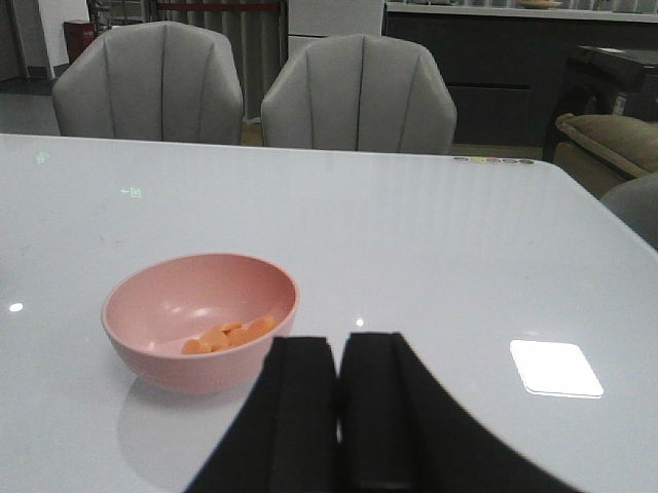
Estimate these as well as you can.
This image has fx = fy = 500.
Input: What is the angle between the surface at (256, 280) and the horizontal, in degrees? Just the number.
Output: 52
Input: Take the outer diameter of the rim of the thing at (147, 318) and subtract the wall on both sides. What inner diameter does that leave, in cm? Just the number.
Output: 13.2
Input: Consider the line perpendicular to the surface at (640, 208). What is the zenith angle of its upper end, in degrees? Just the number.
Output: 54
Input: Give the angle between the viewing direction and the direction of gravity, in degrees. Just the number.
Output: 63
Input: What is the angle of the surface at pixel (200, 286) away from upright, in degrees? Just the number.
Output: 62
